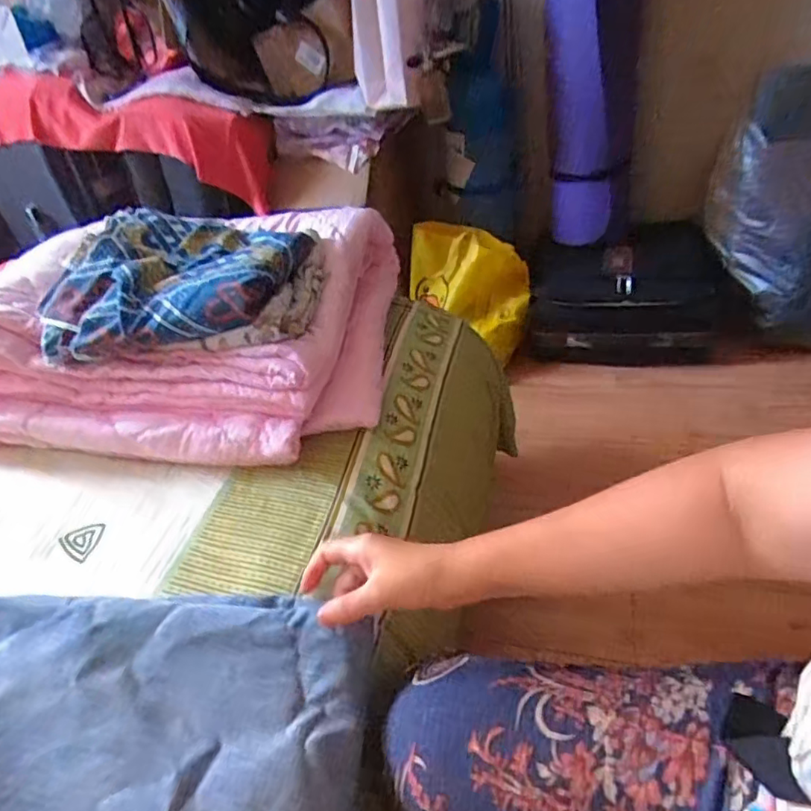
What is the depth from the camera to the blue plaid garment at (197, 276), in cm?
69.8
